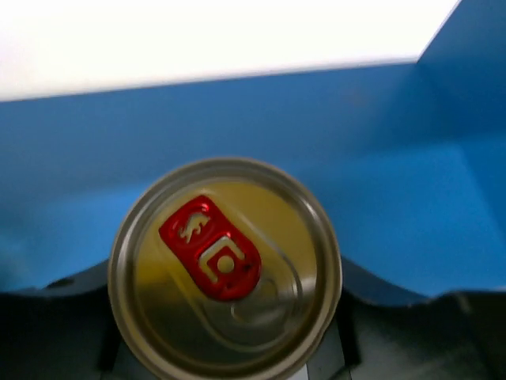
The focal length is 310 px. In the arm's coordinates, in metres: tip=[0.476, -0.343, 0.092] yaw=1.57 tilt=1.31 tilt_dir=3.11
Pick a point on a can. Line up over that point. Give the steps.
Can: pixel (225, 276)
Where the gripper would land: (233, 256)
Error right in the picture ≈ -0.007 m
Error up in the picture ≈ -0.034 m
Picture right, in the arm's axes = (cos(yaw), sin(yaw)) = (cos(1.57), sin(1.57)) = (0.001, 1.000)
Picture up, in the arm's axes = (-sin(yaw), cos(yaw)) = (-1.000, 0.001)
Move = error right × picture right + error up × picture up = -0.007 × (0.001, 1.000) + (-0.034) × (-1.000, 0.001) = (0.034, -0.007) m
Goal = tip + move = (0.476, -0.343) + (0.034, -0.007) = (0.510, -0.350) m
Distance to move = √(0.034² + (-0.007)²) = 0.035 m
Already lined up (within 0.02 m)? 0.035 ≥ 0.02, so no
